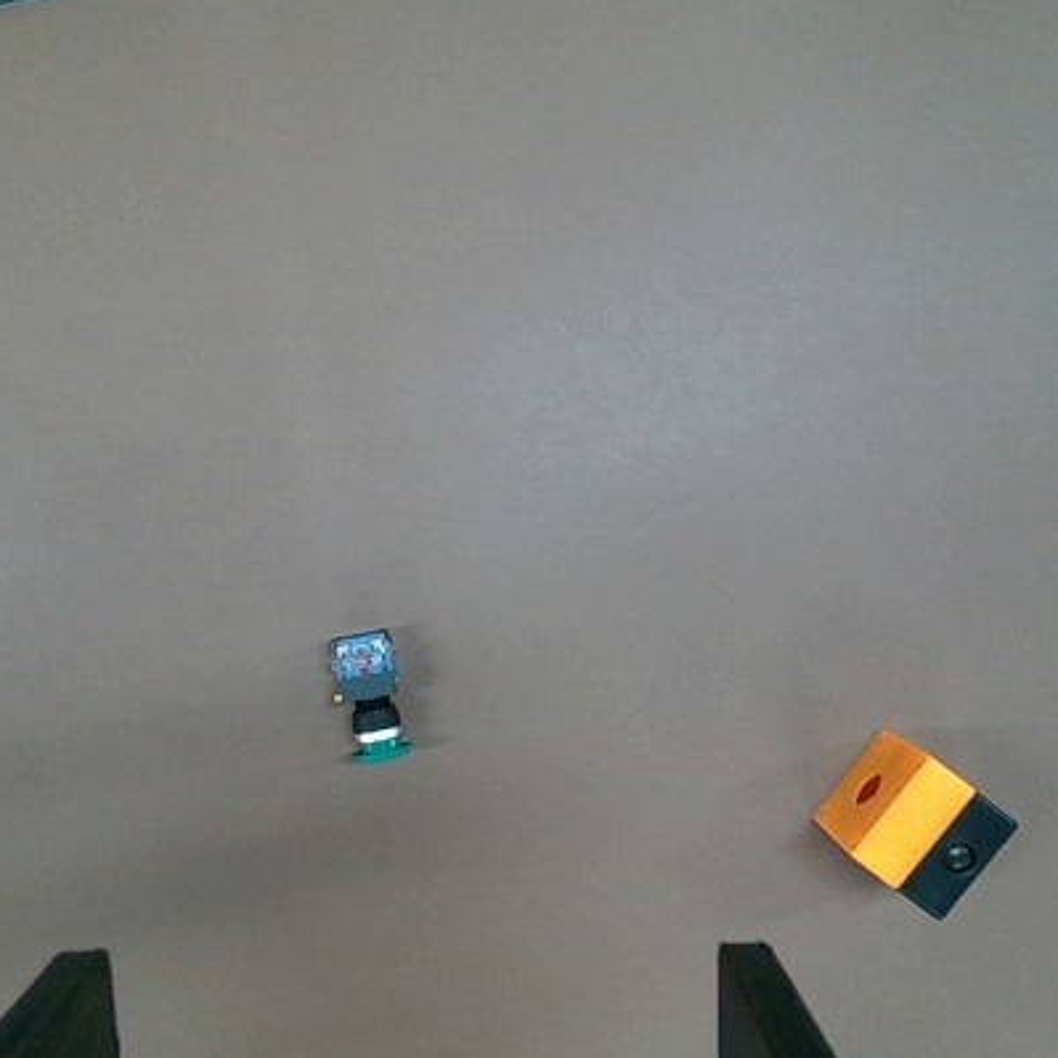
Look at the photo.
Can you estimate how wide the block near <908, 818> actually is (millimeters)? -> 91
